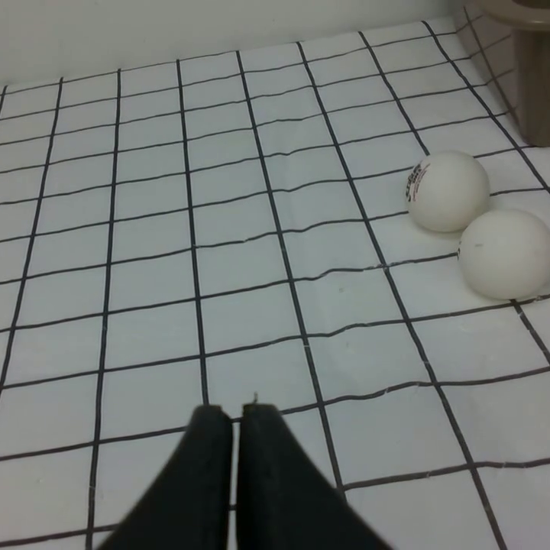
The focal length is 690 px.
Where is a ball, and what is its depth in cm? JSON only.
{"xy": [449, 178], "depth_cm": 34.7}
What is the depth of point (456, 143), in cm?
42.6
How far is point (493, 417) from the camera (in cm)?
28.2
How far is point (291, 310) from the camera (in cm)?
34.3
